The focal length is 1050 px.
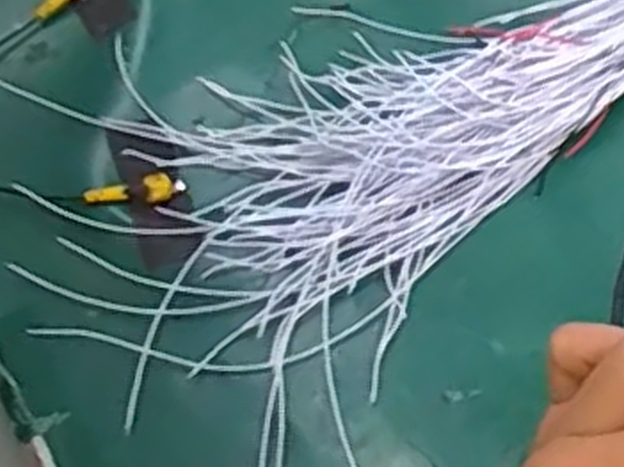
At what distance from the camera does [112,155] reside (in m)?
0.54

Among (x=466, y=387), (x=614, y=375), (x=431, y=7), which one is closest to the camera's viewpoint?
(x=614, y=375)

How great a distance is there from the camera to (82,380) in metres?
0.49

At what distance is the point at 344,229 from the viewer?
506 millimetres

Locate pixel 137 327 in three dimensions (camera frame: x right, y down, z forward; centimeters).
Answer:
(-7.9, 4.3, 49.9)

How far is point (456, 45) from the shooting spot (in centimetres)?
54.5

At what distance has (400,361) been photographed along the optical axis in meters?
0.48

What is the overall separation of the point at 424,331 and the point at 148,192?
15.2 centimetres

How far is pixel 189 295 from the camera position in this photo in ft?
1.65

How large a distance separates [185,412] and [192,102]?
16.7 cm

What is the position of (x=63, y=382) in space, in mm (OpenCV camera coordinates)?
(-110, 67, 491)

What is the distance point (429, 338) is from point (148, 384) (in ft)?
0.42

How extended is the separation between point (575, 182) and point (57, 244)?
25.3 cm

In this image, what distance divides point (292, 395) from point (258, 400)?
0.01 metres

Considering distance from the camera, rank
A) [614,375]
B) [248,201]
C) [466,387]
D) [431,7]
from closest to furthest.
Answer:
[614,375]
[466,387]
[248,201]
[431,7]

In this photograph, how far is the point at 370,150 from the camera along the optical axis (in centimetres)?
52.3

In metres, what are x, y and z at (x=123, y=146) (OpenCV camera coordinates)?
(-0.093, -0.044, 0.543)

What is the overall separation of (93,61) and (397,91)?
0.556ft

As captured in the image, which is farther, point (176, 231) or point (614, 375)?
point (176, 231)

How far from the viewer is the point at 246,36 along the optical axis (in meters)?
0.57

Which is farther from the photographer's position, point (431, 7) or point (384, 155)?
point (431, 7)

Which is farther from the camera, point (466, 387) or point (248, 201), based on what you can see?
point (248, 201)

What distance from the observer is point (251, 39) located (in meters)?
0.57
